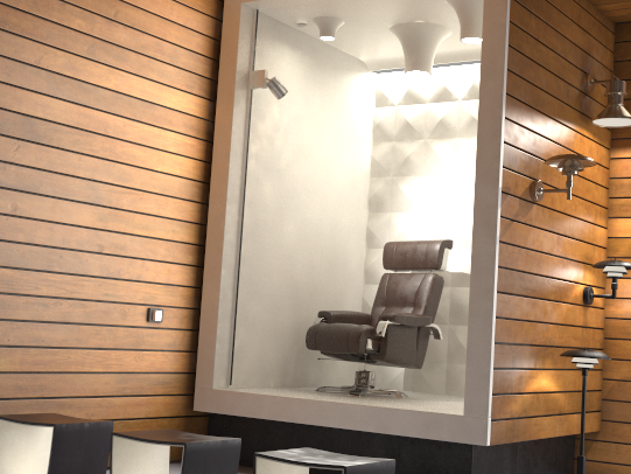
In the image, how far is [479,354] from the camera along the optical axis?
17.7ft

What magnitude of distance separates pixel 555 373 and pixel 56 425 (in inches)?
118

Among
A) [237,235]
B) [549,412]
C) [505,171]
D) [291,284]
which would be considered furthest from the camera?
[291,284]

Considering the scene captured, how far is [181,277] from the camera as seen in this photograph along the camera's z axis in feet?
21.1

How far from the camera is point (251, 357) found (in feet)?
22.1

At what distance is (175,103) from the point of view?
21.0 feet

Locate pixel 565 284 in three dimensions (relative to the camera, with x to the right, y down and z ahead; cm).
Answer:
(152, 29, 622)

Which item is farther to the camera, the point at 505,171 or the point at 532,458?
the point at 532,458

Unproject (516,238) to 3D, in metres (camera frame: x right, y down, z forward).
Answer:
(1.10, 0.01, 5.63)

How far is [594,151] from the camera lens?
6641 mm

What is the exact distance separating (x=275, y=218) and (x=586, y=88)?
7.18 ft

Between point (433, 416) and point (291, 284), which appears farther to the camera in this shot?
point (291, 284)

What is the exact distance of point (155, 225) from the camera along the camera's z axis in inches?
246

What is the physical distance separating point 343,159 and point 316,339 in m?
1.50

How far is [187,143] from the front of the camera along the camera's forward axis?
6483mm

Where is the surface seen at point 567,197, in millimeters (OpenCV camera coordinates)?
(1404, -218, 5709)

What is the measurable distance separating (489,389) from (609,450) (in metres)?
1.78

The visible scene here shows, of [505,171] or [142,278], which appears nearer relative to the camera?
[505,171]

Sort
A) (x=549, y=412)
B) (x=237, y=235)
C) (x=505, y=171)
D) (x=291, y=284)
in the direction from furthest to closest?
1. (x=291, y=284)
2. (x=237, y=235)
3. (x=549, y=412)
4. (x=505, y=171)

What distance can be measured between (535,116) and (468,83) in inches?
67.7

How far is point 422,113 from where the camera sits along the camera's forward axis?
772 cm

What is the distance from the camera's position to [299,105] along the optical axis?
715 cm

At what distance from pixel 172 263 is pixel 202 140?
82 cm
